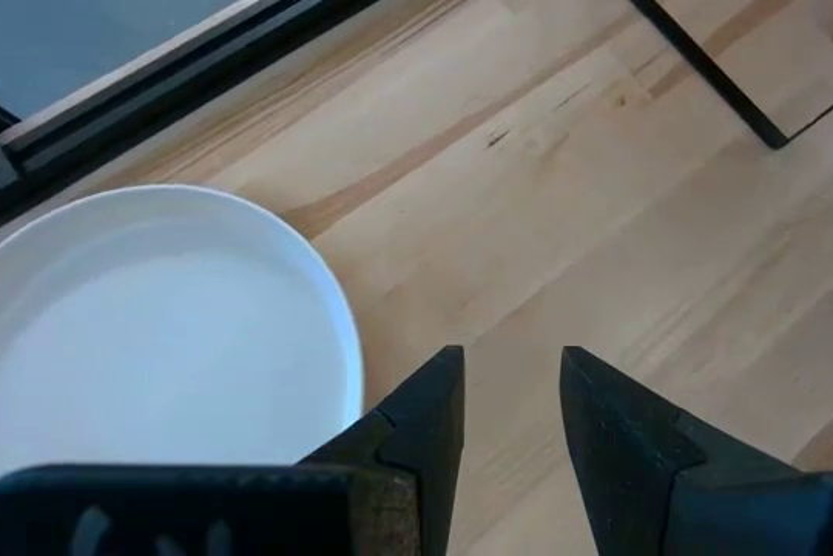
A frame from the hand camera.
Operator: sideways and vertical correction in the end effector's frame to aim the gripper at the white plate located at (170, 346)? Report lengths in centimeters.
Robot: 15.1 to the left and 5.1 down
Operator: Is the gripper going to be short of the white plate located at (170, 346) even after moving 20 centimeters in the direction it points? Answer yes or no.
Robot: No.
